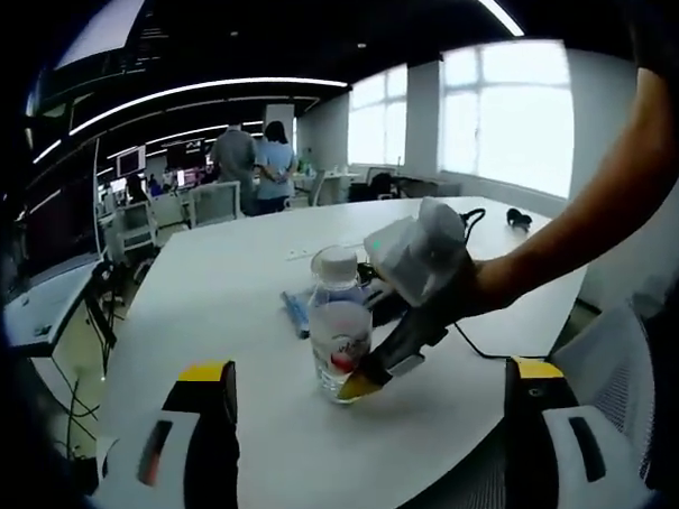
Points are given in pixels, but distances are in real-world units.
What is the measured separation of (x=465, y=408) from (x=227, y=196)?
2011mm

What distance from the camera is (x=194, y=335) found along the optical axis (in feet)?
1.113

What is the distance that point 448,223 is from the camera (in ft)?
0.484

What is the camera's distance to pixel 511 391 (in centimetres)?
7.0

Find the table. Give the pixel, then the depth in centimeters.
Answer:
[228, 289], 48.4 centimeters

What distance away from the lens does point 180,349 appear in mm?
306

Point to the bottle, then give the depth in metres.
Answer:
[340, 330], 0.194 metres

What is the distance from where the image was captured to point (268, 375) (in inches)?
10.92

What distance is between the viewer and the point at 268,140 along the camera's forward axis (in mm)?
2328

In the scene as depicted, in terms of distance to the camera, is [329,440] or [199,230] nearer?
[329,440]

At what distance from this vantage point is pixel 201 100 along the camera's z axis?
366.8 cm

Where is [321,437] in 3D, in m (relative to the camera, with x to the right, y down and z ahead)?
(-0.024, 0.191, 0.195)

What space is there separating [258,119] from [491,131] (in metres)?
5.705

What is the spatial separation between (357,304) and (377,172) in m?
3.211

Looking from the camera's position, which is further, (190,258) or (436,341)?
(190,258)

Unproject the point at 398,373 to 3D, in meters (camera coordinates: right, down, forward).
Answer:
(0.051, 0.106, 0.187)

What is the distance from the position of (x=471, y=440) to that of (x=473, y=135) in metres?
3.021

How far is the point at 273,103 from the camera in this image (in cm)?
500.6

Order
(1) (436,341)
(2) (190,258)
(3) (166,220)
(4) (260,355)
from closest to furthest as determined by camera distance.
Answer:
(1) (436,341)
(4) (260,355)
(2) (190,258)
(3) (166,220)
